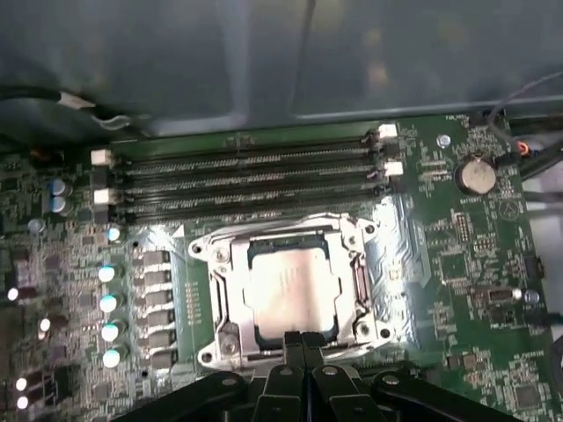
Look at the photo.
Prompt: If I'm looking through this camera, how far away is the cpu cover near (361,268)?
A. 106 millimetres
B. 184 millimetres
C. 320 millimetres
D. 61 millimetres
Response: B

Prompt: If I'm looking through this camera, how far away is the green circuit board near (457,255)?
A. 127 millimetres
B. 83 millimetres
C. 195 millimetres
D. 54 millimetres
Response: C

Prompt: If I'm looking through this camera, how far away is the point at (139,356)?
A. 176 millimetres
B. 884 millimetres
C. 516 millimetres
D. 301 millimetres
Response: A

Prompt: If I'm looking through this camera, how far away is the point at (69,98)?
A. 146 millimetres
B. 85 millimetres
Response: A

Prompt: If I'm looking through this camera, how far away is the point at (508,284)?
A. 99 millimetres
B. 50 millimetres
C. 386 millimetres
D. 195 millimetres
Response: D

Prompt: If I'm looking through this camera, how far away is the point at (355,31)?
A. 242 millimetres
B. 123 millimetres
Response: B

